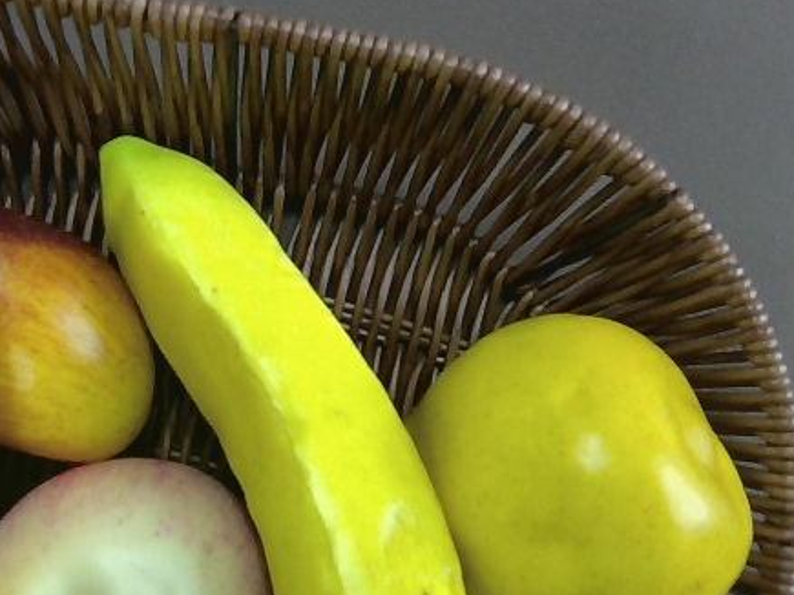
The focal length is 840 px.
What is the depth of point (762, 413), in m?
0.20
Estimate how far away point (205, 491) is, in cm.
19.7
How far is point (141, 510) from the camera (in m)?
0.18
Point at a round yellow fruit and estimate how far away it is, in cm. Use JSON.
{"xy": [588, 484], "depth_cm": 16.5}
